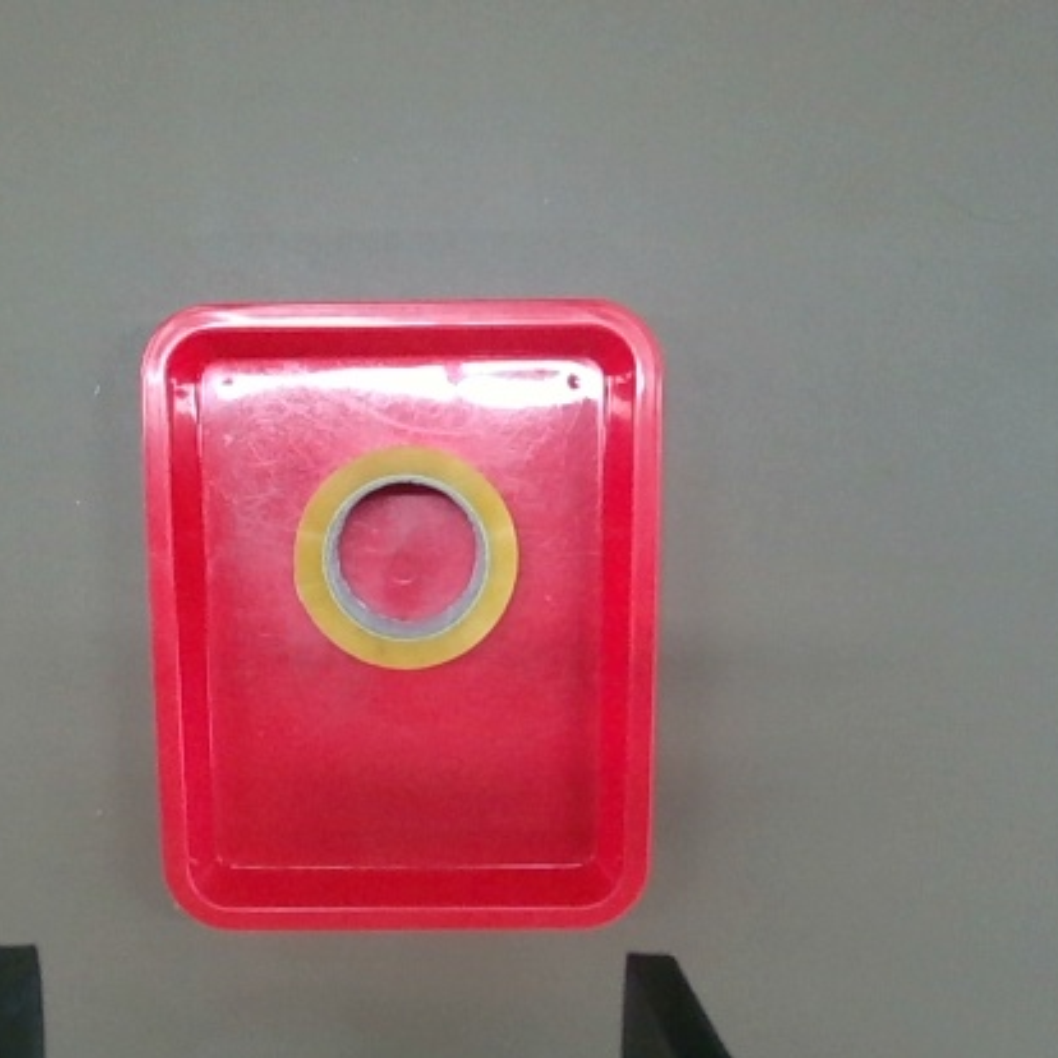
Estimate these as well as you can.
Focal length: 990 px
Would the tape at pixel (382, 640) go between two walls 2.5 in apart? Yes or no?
no
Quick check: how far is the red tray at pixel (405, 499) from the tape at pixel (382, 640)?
3.4 in
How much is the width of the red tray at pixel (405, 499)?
10.3 in
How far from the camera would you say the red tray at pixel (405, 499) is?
21.1 in
